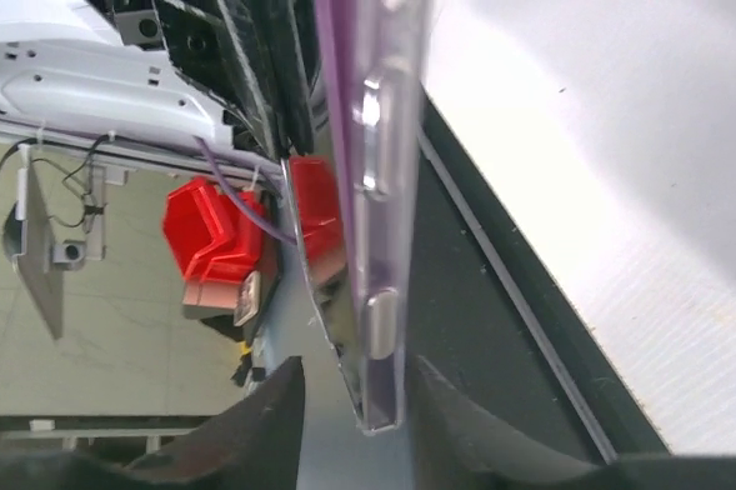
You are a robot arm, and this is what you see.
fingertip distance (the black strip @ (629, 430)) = 15.4 cm
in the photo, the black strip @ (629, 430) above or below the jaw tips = below
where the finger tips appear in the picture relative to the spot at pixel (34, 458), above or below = above
